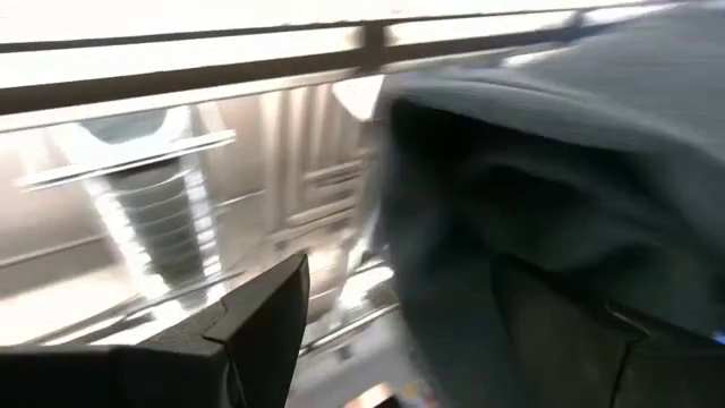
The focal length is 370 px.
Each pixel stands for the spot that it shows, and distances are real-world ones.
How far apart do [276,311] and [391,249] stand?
0.148 feet

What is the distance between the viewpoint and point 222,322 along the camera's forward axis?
65 millimetres

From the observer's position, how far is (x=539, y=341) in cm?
8.1

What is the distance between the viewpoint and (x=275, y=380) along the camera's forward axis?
0.079m

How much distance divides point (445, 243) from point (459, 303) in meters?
0.019

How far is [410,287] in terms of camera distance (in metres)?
0.115

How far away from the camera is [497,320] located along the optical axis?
11.4 cm

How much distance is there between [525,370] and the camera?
0.088 m

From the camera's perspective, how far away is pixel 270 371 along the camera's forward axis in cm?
7.6

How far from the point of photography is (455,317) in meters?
0.115

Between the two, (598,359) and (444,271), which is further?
(444,271)

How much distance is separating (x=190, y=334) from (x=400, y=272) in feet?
0.217

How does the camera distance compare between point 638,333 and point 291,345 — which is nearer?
point 638,333

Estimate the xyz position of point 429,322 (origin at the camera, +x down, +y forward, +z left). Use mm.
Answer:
(36, 115, -20)

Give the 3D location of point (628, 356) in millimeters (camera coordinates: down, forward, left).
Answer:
(23, 57, -41)

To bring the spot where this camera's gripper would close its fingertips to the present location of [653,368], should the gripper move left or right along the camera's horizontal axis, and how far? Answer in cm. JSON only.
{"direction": "right", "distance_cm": 3.2}

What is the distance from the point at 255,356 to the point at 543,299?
0.199 feet

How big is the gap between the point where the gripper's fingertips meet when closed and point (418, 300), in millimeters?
13

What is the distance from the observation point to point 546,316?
3.06 inches

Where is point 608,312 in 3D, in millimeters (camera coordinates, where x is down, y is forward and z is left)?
(19, 68, -46)

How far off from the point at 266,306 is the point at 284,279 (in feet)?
0.042

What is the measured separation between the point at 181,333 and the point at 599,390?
7.3 cm

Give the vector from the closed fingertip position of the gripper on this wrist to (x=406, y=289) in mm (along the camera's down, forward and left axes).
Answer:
(6, 5, -2)

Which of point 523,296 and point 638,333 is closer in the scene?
point 638,333
